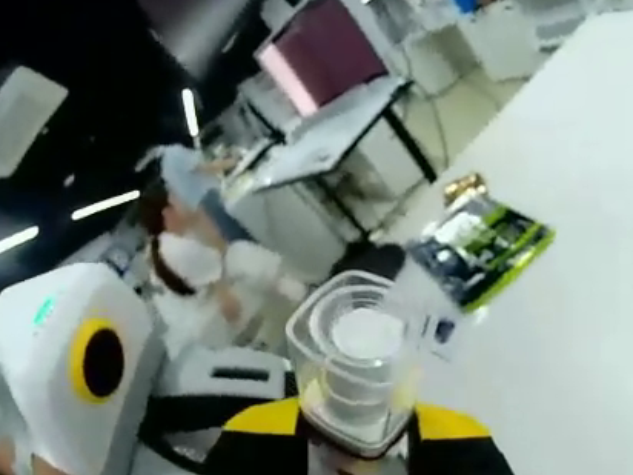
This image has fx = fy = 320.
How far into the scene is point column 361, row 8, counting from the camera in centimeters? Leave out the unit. 366.7
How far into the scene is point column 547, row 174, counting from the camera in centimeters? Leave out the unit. 30.5
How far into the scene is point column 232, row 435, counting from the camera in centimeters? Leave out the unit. 7.5
